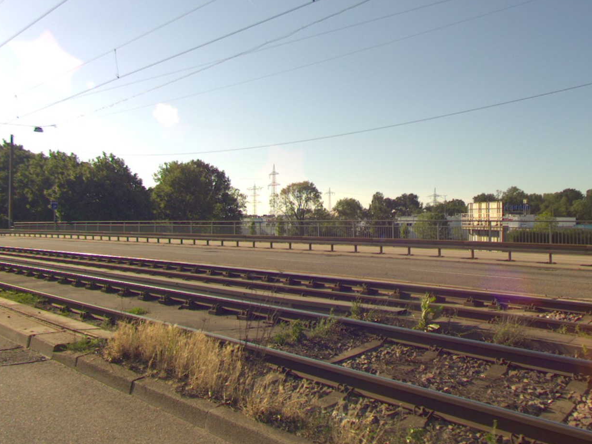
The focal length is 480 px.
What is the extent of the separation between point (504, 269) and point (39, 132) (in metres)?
32.0

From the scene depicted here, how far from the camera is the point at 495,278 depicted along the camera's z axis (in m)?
11.4

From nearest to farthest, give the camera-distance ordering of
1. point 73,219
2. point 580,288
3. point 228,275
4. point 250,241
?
point 580,288, point 228,275, point 250,241, point 73,219

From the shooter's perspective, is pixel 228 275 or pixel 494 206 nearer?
pixel 228 275

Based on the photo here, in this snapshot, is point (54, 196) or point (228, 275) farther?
point (54, 196)

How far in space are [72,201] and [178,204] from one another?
2609 centimetres

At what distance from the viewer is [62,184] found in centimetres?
5405

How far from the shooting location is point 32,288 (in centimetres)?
1048

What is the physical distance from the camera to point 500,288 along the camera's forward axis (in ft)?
32.1

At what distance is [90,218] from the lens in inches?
2102

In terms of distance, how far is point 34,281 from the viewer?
11.6m

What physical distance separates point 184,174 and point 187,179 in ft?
3.80

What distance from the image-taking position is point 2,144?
273ft

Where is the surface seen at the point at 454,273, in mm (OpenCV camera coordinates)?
(4379, 1361, 12913)

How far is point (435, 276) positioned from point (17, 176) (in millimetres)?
63695

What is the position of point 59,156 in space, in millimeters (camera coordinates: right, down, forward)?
(-30599, -8308, 64598)

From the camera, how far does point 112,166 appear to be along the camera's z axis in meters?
59.5

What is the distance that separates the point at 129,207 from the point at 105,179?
4269mm

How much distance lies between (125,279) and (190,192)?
226ft

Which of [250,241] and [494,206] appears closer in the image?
[250,241]

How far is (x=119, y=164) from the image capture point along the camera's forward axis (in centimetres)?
6227

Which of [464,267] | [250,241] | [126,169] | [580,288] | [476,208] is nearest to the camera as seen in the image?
[580,288]

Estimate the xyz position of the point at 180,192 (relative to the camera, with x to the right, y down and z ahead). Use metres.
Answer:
(-17.97, -4.53, 77.04)
